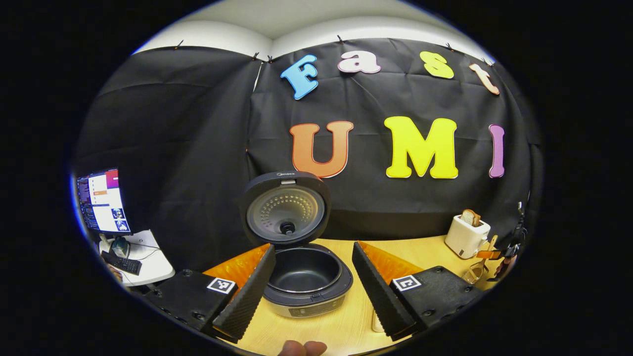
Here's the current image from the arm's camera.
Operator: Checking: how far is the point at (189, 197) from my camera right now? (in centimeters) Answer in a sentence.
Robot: The camera sees the point at (189, 197) at a depth of 61.2 cm.
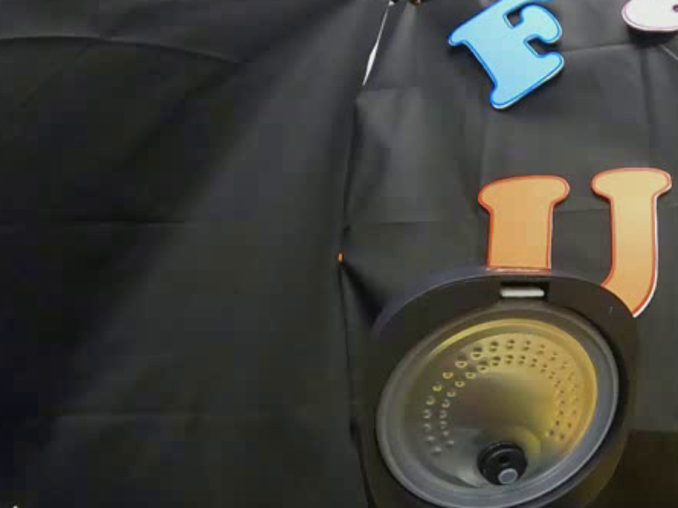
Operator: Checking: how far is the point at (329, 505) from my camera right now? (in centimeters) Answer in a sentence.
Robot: The camera sees the point at (329, 505) at a depth of 78.2 cm.
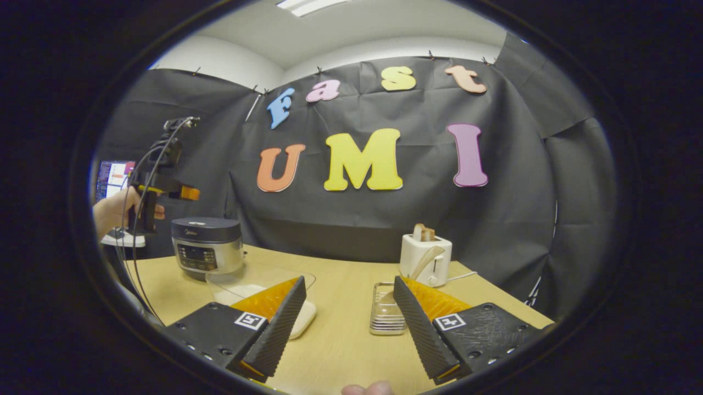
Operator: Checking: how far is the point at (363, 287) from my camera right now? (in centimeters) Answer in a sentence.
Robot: The camera sees the point at (363, 287) at a depth of 51.5 cm.
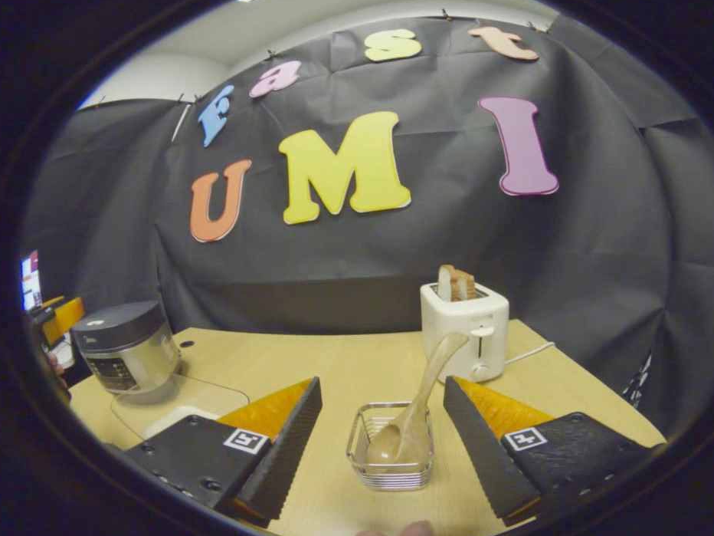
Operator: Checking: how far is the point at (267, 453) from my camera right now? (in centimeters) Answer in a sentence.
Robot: The camera sees the point at (267, 453) at a depth of 6.2 cm.
